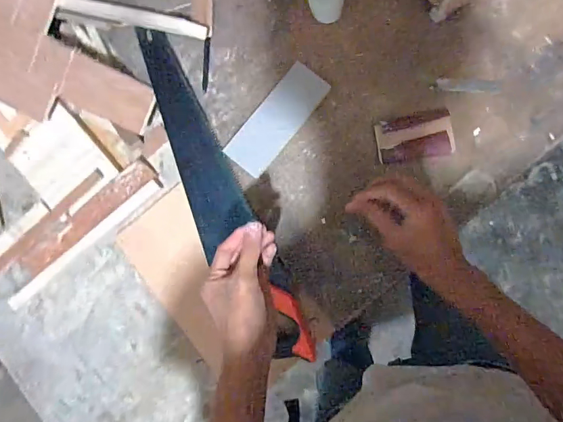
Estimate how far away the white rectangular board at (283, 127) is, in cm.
58.0
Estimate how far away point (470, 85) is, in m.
0.582
